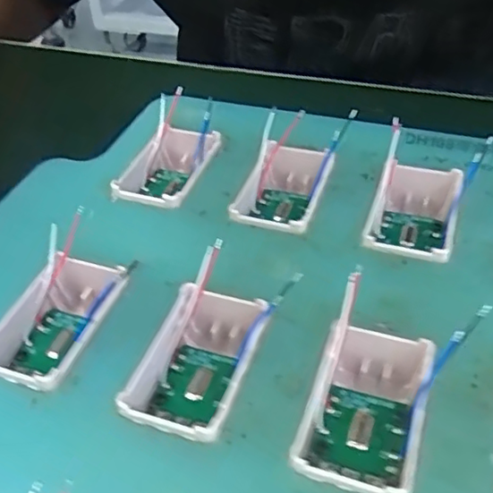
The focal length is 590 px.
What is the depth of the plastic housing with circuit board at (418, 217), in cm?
14.4
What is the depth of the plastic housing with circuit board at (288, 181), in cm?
15.4
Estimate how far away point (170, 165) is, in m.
0.16
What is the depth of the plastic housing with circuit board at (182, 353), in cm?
11.8
